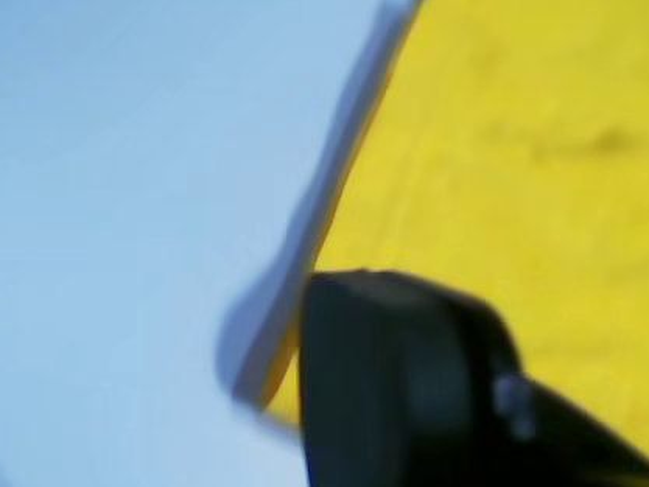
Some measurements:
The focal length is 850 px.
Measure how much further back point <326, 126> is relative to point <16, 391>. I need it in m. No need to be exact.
0.06
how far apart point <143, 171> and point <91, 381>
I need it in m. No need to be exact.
0.06
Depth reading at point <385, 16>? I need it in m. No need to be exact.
0.28
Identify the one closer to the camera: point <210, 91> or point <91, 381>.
point <91, 381>
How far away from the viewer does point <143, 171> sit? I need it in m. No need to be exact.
0.23
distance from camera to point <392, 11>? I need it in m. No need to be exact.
0.29
